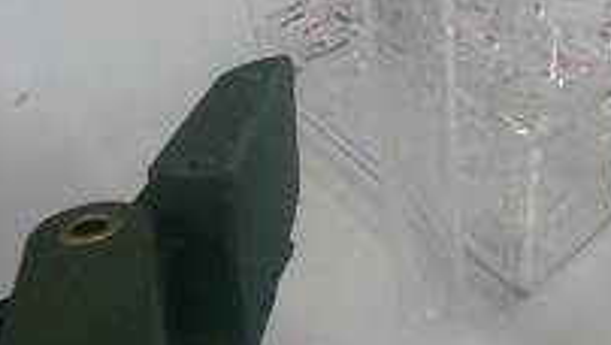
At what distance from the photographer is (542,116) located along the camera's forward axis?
0.528 ft

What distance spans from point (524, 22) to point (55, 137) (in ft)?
0.668

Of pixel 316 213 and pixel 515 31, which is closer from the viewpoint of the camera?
pixel 515 31

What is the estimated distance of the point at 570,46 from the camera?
17.8 centimetres

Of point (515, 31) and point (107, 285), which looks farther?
point (515, 31)

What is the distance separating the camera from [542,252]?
201 mm

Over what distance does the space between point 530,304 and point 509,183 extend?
0.150 feet

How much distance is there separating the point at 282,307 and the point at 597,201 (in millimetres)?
110

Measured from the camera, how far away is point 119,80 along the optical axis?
0.319 meters

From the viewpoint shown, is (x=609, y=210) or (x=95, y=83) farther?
(x=95, y=83)

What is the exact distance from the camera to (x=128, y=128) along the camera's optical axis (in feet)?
0.965

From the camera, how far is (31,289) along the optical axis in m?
0.067

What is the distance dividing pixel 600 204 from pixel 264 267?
162 mm

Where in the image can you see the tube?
(415, 125)

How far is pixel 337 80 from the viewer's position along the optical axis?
270 mm

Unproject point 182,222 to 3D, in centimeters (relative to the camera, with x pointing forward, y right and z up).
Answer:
(7.7, -1.3, -0.5)

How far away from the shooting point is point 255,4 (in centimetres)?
26.8

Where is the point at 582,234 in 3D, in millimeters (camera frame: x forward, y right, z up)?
(210, 92, -21)
